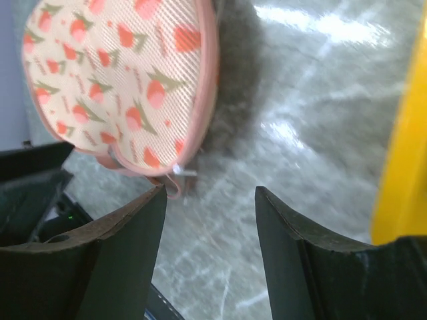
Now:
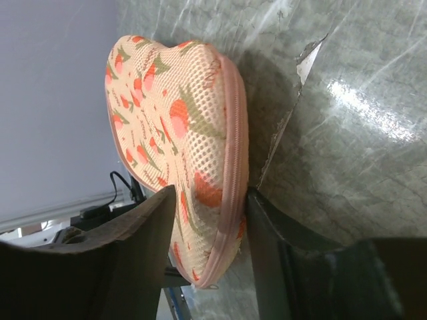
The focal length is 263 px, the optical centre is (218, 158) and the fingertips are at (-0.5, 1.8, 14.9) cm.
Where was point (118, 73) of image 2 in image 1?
[44, 32]
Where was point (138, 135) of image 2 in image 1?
[73, 95]
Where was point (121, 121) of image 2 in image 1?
[48, 93]
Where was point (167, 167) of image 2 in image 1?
[117, 100]
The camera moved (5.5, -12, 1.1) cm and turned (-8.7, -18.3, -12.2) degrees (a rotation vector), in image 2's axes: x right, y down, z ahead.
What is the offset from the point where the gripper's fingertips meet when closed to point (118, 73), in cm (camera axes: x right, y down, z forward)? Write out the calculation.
Match in image 1: (44, 32)
Lens distortion: small
With the camera's turn undone = (44, 32) rotated by (8.7, 18.3, 12.2) degrees = (168, -25)
Parallax in y = -25 − 73 = -98 px
Pixels from centre = -25 − 158 = -183 px
Depth = (focal length × move down − pixels from centre × move ahead) ÷ parallax = (263 × (-12) − (-183) × 1.1) ÷ (-98) = (-3156 − (-201.3)) ÷ (-98) = -2954.7 ÷ (-98) = 30.1 cm
Right of the camera ≈ -11.6 cm
Down from the camera ≈ -9.9 cm
Offset = (right, down, depth) − fingertips = (-11.6, -9.9, 30.1) − (-0.5, 1.8, 14.9) = (-11.1, -11.7, 15.2) cm
Between the fingers? no
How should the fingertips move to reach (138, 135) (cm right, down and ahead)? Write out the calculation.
Match in image 1: (73, 95)
Lens distortion: small
With the camera's turn undone = (73, 95) rotated by (8.7, 18.3, 12.2) degrees = (183, 40)
Parallax in y = 40 − 135 = -95 px
Pixels from centre = 40 − 158 = -118 px
Depth = (focal length × move down − pixels from centre × move ahead) ÷ parallax = (263 × (-12) − (-118) × 1.1) ÷ (-95) = (-3156 − (-129.8)) ÷ (-95) = -3026.2 ÷ (-95) = 31.9 cm
Right of the camera = (x − centre x) × depth ÷ focal length = (138 − 218) × 31.9 ÷ 263 = -9.7 cm
Down from the camera = (y − centre y) × depth ÷ focal length = (135 − 158) × 31.9 ÷ 263 = -2.8 cm
Offset = (right, down, depth) − fingertips = (-9.7, -2.8, 31.9) − (-0.5, 1.8, 14.9) = (-9.2, -4.6, 17.0) cm
Between the fingers? no
